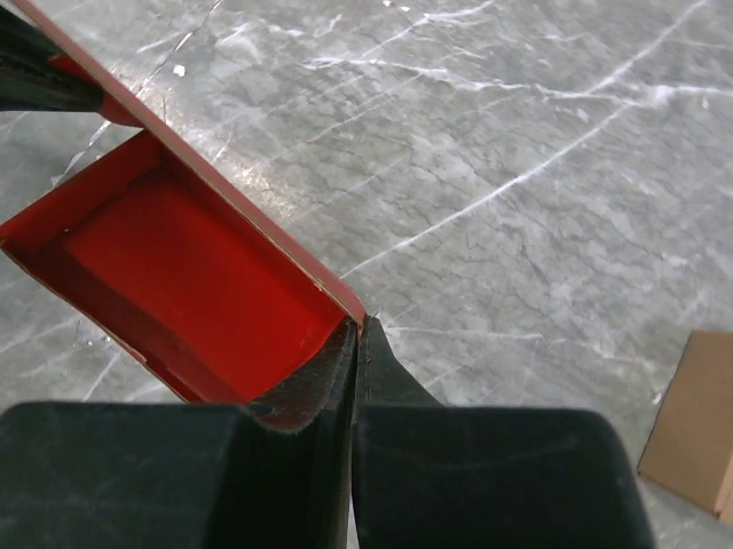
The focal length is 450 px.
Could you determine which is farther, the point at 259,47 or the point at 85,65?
the point at 259,47

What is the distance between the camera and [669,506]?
26.3 cm

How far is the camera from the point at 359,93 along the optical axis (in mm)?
251

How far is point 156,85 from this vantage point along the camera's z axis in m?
0.236

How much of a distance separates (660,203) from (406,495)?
0.303 m

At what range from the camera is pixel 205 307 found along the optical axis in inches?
8.86

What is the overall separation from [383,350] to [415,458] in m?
0.080

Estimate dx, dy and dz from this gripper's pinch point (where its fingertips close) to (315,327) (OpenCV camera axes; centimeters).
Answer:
(-2.6, 1.1, 8.6)

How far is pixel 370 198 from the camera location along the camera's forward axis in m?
0.248

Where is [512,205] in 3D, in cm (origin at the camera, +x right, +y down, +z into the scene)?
(7.9, -3.8, 25.9)

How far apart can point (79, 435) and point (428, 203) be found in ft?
0.761

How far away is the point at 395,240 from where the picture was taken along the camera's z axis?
0.249 m

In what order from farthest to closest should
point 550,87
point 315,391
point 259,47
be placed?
1. point 550,87
2. point 259,47
3. point 315,391

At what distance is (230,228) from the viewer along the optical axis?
232mm

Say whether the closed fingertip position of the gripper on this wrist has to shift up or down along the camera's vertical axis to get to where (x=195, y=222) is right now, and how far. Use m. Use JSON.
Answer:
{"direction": "up", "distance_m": 0.044}

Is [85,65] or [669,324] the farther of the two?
[669,324]

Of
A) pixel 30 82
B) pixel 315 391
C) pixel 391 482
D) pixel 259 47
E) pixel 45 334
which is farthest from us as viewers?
pixel 259 47

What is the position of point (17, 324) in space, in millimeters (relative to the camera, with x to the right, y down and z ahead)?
(-178, 26, 222)

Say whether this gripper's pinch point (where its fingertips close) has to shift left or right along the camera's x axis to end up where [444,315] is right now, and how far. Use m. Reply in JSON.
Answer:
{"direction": "right", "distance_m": 0.044}

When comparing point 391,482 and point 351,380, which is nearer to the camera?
point 391,482

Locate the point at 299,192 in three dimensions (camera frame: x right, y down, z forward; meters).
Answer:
(-0.041, -0.043, 0.244)

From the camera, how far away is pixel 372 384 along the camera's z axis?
3.46 inches

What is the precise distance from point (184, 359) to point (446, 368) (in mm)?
136

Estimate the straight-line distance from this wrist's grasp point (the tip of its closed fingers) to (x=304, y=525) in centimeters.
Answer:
9.1

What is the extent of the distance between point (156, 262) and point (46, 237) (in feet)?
0.156

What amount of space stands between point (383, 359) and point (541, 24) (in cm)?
25.4

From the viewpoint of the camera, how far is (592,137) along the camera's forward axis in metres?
0.268
